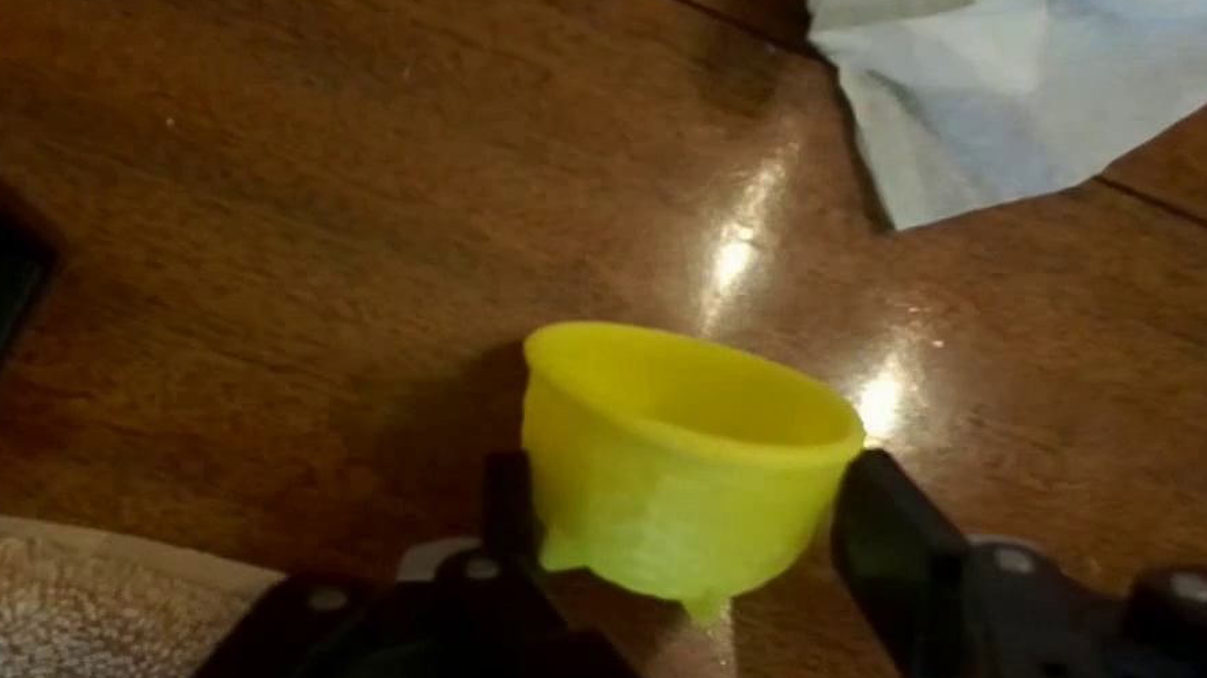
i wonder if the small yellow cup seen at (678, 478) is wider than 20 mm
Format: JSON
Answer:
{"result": true}
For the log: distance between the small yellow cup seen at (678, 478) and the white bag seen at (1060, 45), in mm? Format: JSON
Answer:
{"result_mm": 143}
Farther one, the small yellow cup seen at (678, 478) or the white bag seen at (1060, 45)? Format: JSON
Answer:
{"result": "white bag"}
